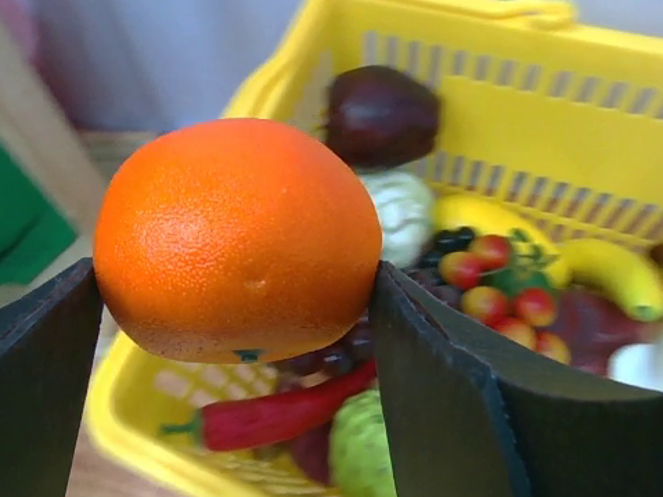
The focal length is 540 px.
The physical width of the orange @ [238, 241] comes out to 7.0 centimetres.
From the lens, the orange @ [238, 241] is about 11.6 centimetres away.
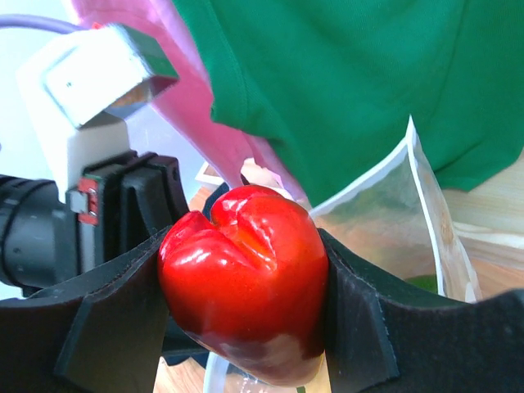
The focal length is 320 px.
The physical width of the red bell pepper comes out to 5.5 centimetres.
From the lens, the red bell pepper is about 9.3 centimetres away.
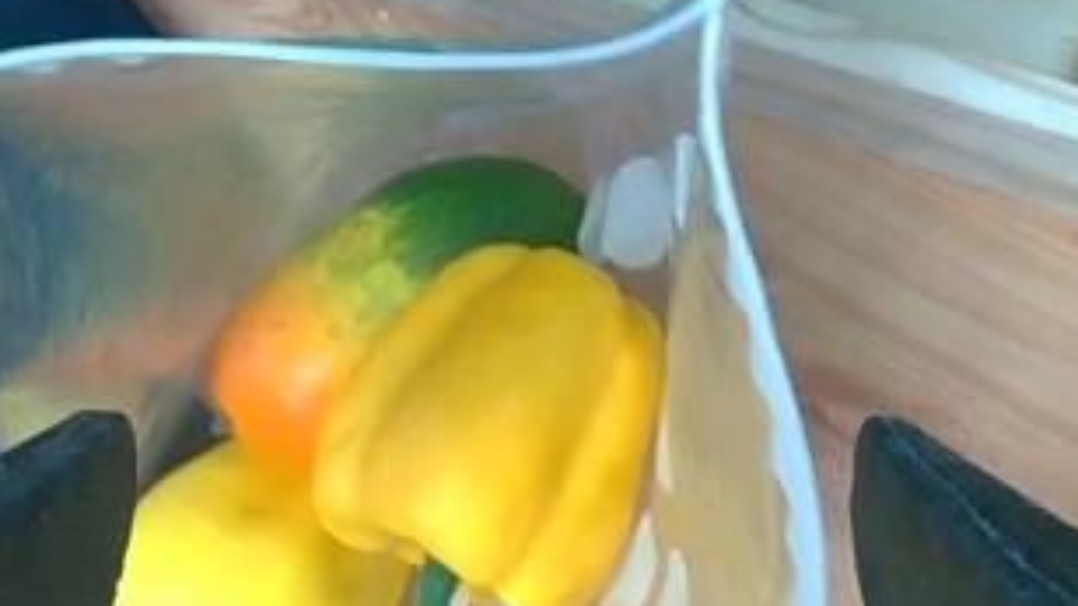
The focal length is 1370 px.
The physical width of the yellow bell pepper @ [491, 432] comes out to 7.1 centimetres.
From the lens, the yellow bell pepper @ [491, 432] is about 29.6 centimetres away.
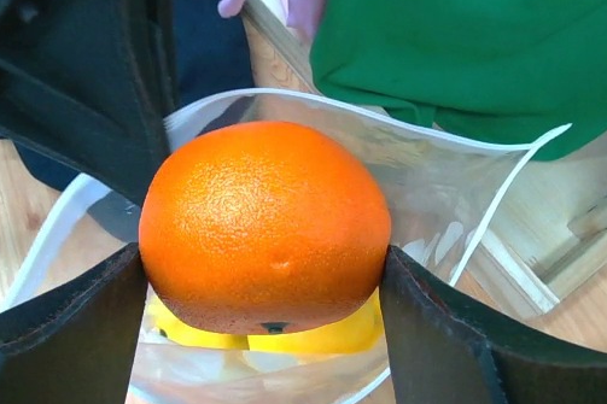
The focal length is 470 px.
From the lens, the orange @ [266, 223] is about 11.7 centimetres away.
